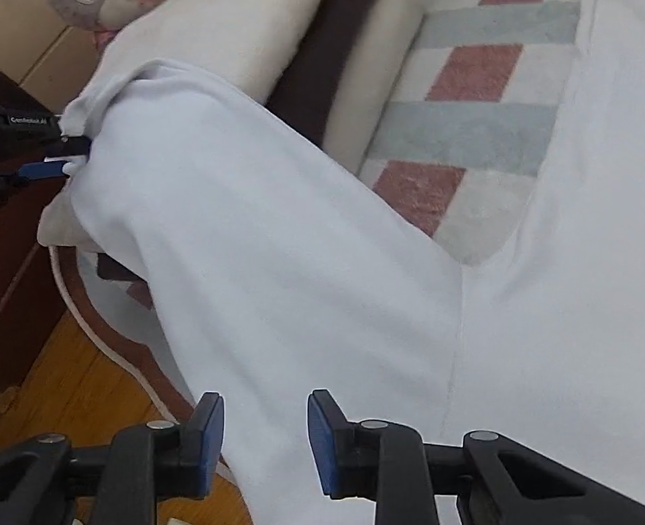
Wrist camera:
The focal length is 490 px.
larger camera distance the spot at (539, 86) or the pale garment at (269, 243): The spot at (539, 86)
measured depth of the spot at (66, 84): 75.9 cm
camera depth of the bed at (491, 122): 32.0 cm
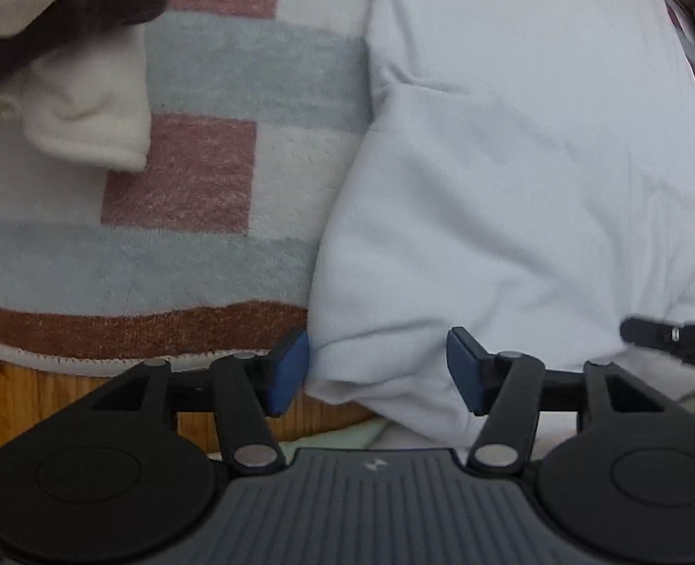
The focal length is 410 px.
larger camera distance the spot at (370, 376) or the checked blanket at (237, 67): The checked blanket at (237, 67)
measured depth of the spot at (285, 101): 19.1 cm
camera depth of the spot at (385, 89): 19.7 cm
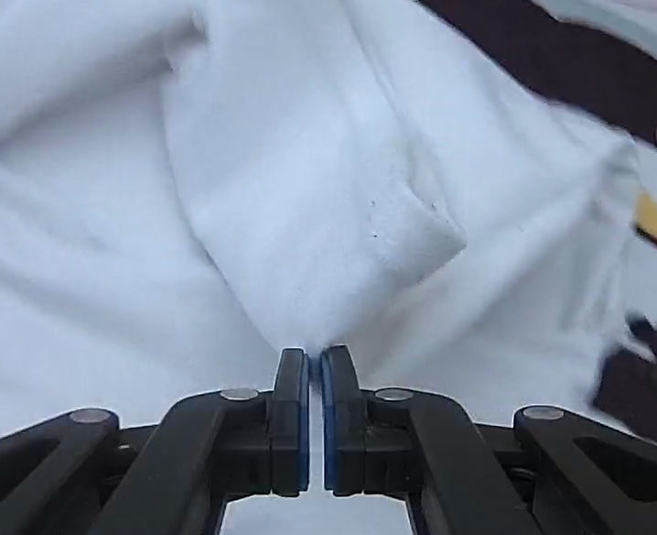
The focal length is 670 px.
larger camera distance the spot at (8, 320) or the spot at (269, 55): The spot at (8, 320)
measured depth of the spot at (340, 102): 20.5 cm
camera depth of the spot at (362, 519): 23.1 cm
